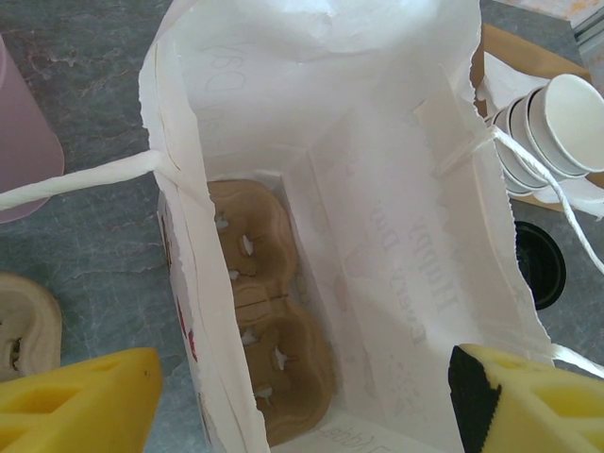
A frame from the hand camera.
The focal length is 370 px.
<question>If the brown cup carrier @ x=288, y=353 were packed so it is in the same image column as the pink cup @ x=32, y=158, would that mean pushing it right?
(A) yes (B) no</question>
<answer>(B)</answer>
<question>If the pink cup were nudged slightly rightward in the image, would it get farther sideways from the brown cup carrier?
(A) no (B) yes</question>
<answer>(A)</answer>
